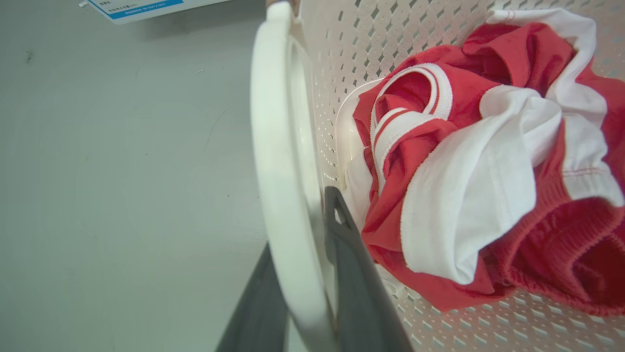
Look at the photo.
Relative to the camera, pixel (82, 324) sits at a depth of 22 centimetres.
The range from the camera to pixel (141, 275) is 22 centimetres.
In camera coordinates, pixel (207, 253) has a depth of 23 centimetres.
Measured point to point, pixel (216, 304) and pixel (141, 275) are 8 centimetres apart.
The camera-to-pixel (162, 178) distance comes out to 23 centimetres.
